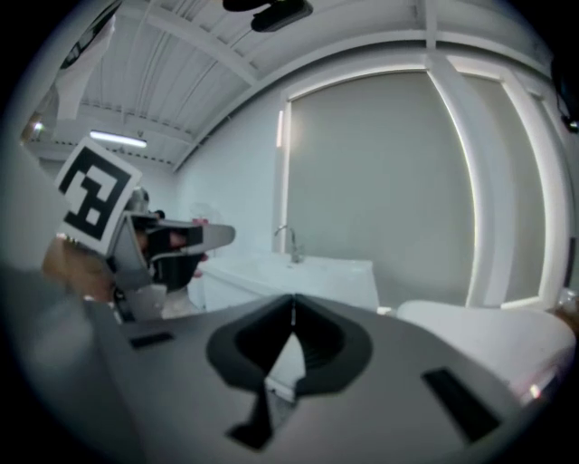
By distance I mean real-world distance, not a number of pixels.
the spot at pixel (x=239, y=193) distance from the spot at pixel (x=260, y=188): 0.3 m
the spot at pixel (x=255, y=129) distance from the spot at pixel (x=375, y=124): 1.2 m
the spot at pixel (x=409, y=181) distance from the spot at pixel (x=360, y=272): 0.7 m
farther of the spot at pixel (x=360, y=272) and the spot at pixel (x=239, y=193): the spot at pixel (x=239, y=193)
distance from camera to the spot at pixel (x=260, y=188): 1.2 m
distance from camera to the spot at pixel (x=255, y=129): 1.3 m
